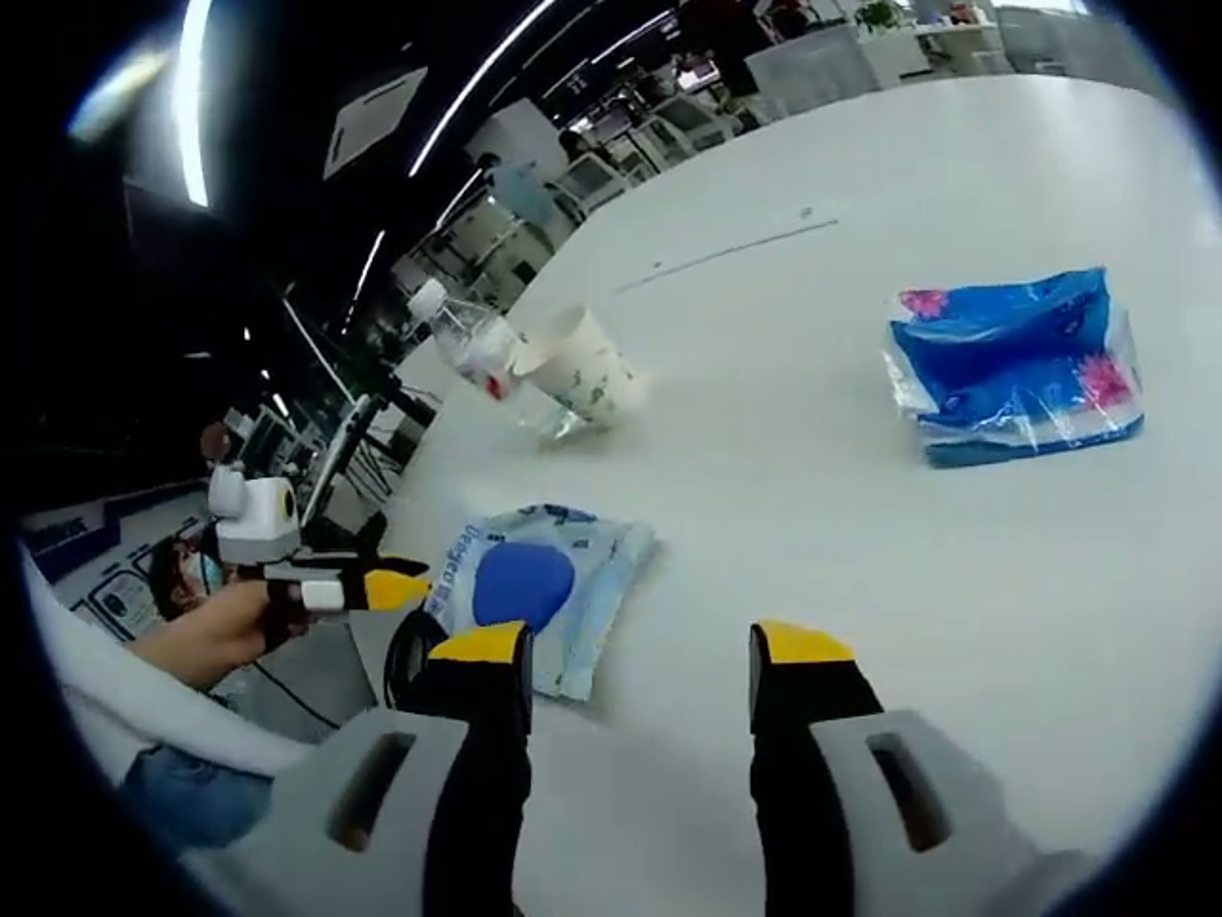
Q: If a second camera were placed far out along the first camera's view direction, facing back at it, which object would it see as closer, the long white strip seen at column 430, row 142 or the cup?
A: The long white strip
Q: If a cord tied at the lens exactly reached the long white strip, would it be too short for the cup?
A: No
